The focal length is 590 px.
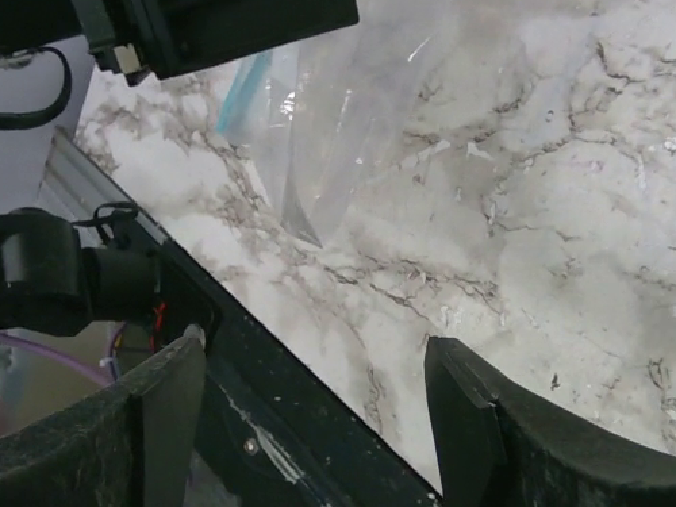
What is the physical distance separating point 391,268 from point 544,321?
0.326ft

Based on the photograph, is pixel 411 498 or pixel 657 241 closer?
pixel 657 241

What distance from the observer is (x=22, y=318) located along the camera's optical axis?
420 mm

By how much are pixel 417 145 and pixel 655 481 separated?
1.040ft

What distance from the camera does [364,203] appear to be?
1.229 feet

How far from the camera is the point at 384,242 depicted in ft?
1.185

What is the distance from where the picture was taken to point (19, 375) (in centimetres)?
71.4

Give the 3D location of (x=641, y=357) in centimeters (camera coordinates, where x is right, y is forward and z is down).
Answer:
(13.6, 25.9, 4.7)

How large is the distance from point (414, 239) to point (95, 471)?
280 mm

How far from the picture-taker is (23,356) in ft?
2.327

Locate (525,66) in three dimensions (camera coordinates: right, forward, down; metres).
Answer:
(0.098, 0.308, -0.097)

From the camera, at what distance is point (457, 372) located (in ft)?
0.370

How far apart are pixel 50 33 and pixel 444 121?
206 mm

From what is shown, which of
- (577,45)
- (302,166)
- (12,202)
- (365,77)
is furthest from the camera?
(12,202)

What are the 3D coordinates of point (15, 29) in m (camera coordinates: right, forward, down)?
(-0.118, 0.216, -0.082)

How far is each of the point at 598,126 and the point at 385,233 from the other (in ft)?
0.440

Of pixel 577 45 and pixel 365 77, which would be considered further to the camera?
pixel 365 77

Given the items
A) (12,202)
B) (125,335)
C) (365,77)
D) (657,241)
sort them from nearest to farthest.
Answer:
(657,241) → (365,77) → (125,335) → (12,202)

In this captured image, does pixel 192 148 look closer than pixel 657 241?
No

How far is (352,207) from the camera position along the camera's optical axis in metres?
0.381

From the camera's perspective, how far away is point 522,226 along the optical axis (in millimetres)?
302

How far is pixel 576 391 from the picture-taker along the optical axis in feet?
0.909

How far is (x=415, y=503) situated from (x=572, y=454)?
0.287 m
